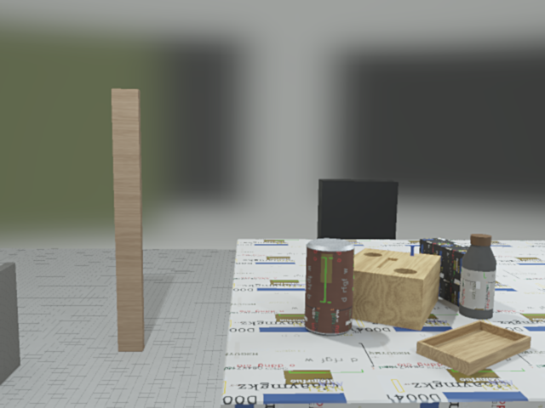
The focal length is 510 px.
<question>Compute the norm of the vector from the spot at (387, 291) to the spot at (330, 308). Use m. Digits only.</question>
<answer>0.099</answer>
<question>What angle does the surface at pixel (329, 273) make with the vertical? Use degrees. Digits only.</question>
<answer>0</answer>
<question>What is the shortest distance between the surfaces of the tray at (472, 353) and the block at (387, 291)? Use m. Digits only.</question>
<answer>0.046</answer>
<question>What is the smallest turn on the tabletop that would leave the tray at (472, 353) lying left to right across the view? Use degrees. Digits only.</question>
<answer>36</answer>
